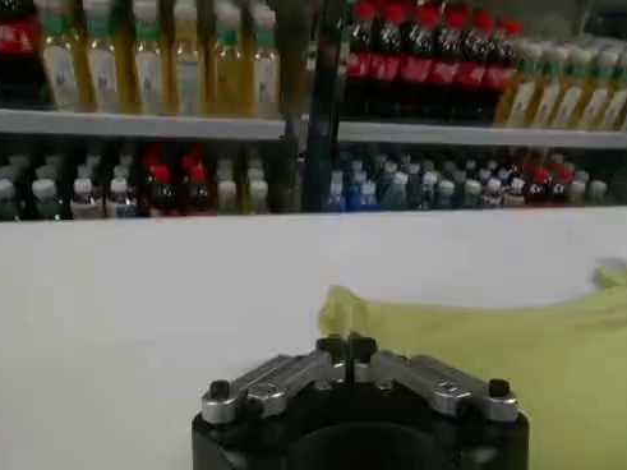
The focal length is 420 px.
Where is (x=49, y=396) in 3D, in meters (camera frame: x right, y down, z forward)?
(-0.140, 0.085, 0.222)

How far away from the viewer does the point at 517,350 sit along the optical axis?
0.277m

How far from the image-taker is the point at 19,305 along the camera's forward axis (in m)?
0.275

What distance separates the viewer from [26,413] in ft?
0.699

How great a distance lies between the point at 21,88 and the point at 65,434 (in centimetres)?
76.0

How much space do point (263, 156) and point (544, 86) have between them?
69.9 cm

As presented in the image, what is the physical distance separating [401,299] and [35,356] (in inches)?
9.59

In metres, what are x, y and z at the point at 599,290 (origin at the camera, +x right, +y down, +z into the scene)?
(0.255, 0.050, 0.368)

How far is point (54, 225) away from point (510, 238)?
1.399 feet

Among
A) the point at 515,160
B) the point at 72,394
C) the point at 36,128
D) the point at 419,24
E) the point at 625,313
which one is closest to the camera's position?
the point at 72,394

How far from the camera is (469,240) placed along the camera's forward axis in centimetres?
41.4

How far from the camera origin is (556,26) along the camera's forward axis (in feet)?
4.219

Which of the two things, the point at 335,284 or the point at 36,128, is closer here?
the point at 335,284

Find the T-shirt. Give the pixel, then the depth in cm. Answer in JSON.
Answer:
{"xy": [549, 372], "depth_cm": 26.6}

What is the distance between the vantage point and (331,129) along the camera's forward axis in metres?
0.808

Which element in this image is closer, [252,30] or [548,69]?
[252,30]

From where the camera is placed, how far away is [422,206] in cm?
107.2

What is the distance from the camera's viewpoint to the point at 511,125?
3.381 ft
